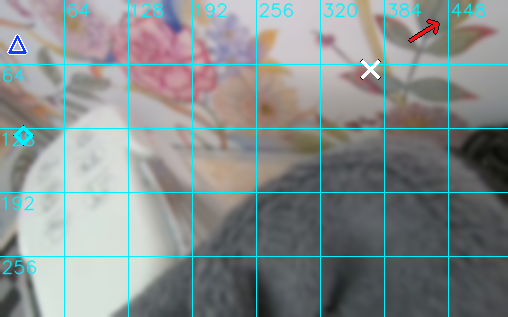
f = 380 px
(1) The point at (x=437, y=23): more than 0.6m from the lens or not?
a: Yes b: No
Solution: b: No
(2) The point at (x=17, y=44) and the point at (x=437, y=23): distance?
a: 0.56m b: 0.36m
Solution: a: 0.56m
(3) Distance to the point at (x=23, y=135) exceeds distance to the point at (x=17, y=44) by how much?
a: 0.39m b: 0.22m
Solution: b: 0.22m
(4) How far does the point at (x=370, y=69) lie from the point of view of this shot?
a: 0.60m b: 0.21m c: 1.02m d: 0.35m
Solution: d: 0.35m
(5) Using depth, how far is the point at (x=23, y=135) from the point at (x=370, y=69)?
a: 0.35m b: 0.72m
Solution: b: 0.72m
